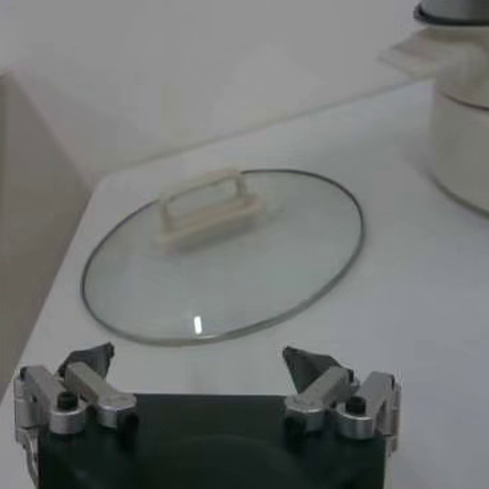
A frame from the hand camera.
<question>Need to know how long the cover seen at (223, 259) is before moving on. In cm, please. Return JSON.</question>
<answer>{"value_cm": 27.4}</answer>
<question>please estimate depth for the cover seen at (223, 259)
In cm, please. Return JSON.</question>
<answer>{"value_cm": 40.7}</answer>
